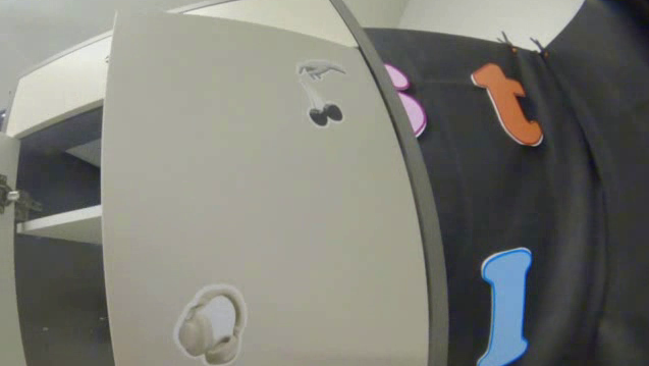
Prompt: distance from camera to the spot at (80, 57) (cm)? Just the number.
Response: 33.5

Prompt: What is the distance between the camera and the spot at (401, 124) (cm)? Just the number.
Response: 32.2

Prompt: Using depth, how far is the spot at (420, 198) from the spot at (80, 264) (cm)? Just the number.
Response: 52.6

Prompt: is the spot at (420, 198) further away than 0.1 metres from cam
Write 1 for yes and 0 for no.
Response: 1

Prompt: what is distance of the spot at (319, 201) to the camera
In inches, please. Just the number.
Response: 9.3

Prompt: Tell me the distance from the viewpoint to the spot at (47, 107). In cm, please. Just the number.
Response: 30.2

